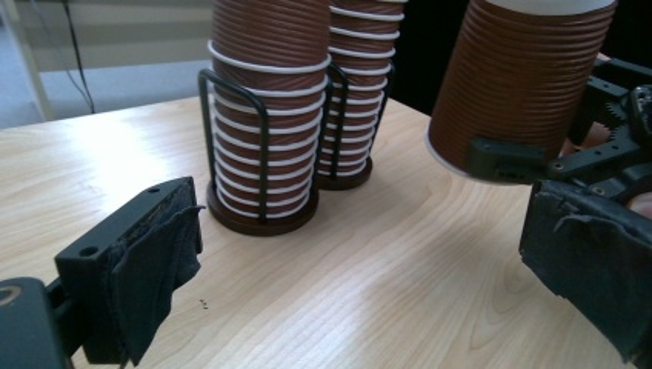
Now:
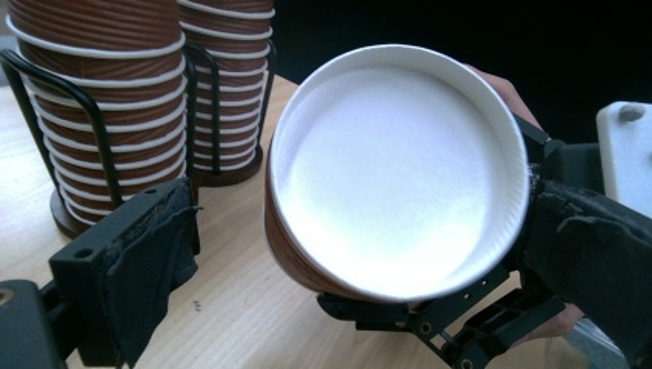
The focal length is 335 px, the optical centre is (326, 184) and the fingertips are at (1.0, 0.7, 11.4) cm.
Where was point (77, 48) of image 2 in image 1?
[259, 65]
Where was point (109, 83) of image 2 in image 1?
[276, 93]
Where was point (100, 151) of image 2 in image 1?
[261, 149]
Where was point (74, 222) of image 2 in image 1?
[223, 208]
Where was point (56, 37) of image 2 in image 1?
[244, 57]
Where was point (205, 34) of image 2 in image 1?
[341, 54]
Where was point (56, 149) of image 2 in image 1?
[223, 147]
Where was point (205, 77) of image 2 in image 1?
[337, 92]
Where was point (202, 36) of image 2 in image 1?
[338, 55]
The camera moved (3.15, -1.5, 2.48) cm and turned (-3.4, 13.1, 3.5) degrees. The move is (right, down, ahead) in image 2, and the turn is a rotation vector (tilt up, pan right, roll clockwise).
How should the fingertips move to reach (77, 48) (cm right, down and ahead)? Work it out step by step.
Same point in image 1: (259, 65)
Lens distortion: small
With the camera's turn undone = (259, 65) rotated by (3.4, -13.1, -3.5) degrees = (162, 39)
Shift in x = 162 − 77 = 85 px
Pixels from centre = 162 − 326 = -164 px
Depth = (focal length × move right − pixels from centre × move ahead) ÷ shift = (335 × 3.15 − (-164) × 2.48) ÷ 85 = (1055.25 − (-406.72)) ÷ 85 = 1461.97 ÷ 85 = 17.2 cm
Right of the camera ≈ -12.9 cm
Down from the camera ≈ -7.1 cm
From the fingertips = (right, down, depth) − fingertips = (-12.9, -7.1, 17.2) − (1.0, 0.7, 11.4) = (-13.9, -7.8, 5.8) cm
Between the fingers? no
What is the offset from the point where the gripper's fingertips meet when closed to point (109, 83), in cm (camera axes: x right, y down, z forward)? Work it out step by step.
Same point in image 1: (276, 93)
Lens distortion: small
With the camera's turn undone = (276, 93) rotated by (3.4, -13.1, -3.5) degrees = (185, 70)
Shift in x = 185 − 109 = 76 px
Pixels from centre = 185 − 326 = -141 px
Depth = (focal length × move right − pixels from centre × move ahead) ÷ shift = (335 × 3.15 − (-141) × 2.48) ÷ 76 = (1055.25 − (-349.68)) ÷ 76 = 1404.93 ÷ 76 = 18.5 cm
Right of the camera = (x − centre x) × depth ÷ focal length = (109 − 326) × 18.5 ÷ 335 = -12.0 cm
Down from the camera = (y − centre y) × depth ÷ focal length = (83 − 184) × 18.5 ÷ 335 = -5.6 cm
From the fingertips = (right, down, depth) − fingertips = (-12.0, -5.6, 18.5) − (1.0, 0.7, 11.4) = (-13.0, -6.3, 7.1) cm
Between the fingers? no
